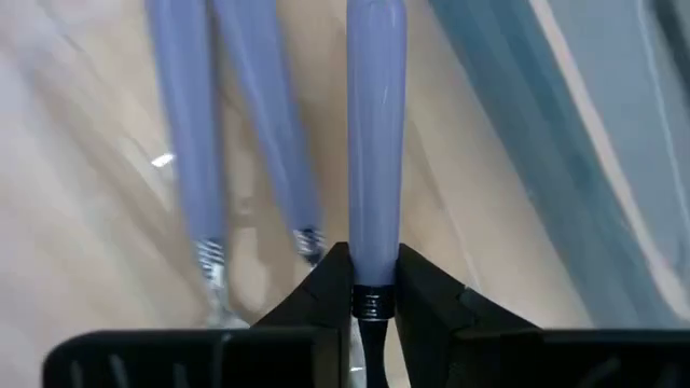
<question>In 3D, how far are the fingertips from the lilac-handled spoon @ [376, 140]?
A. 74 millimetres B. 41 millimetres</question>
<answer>B.</answer>
